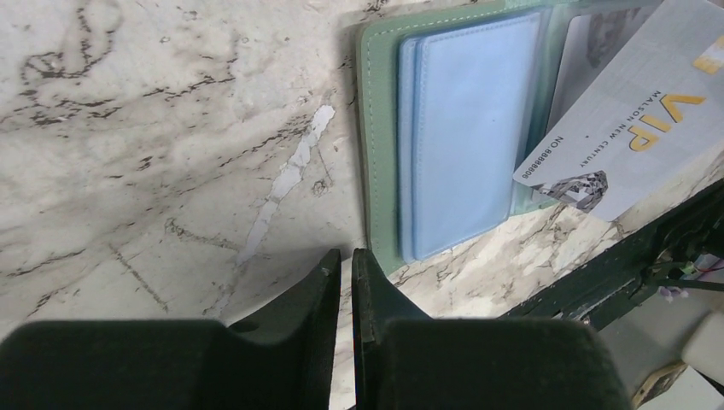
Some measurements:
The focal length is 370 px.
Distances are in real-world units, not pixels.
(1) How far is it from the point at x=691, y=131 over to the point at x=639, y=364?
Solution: Approximately 55.3 centimetres.
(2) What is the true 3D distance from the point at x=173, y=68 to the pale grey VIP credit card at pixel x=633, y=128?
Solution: Approximately 16.3 centimetres.
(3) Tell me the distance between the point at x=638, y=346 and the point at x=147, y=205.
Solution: Approximately 59.4 centimetres.
